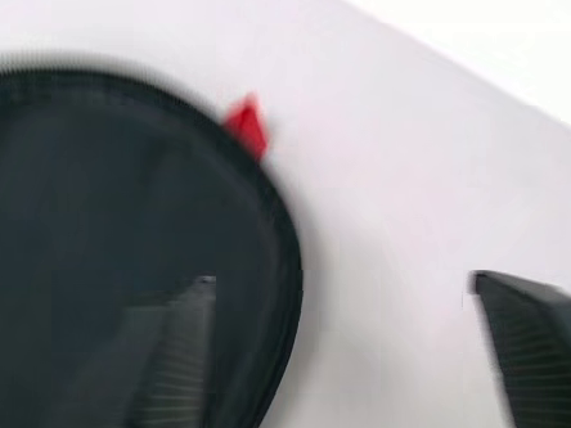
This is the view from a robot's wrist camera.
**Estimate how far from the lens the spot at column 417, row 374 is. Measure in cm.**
19.1 cm, roughly.

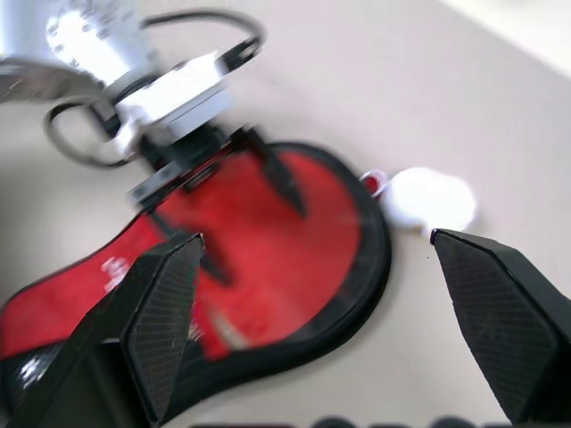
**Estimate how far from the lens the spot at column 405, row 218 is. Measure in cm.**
28.8 cm, roughly.

